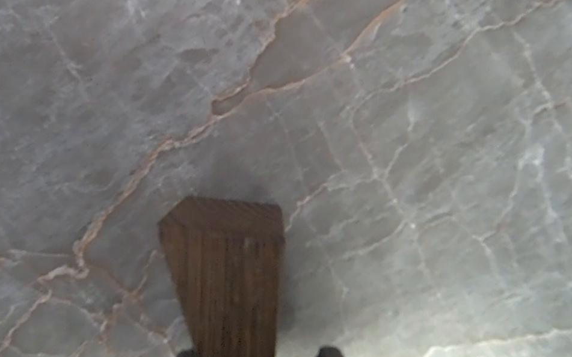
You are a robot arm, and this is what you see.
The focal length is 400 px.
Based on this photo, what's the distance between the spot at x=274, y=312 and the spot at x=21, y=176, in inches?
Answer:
3.1
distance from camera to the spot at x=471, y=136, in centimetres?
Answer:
10.9
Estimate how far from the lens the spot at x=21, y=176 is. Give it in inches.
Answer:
4.1
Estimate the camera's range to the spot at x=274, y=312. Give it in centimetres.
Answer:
8.3
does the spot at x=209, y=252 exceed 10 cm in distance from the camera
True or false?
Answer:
False.
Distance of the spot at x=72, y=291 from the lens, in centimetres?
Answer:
11.0
